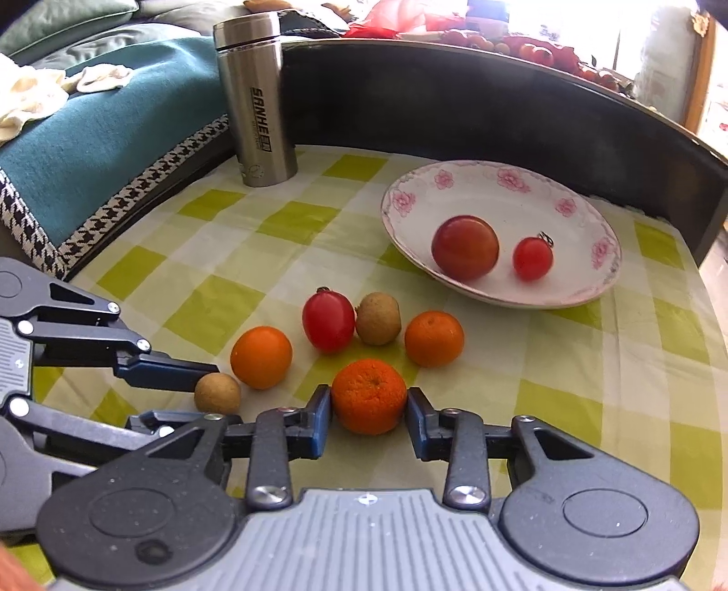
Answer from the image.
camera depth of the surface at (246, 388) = 18 centimeters.
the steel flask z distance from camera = 26 centimeters.
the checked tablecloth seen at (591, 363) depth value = 18 centimeters.
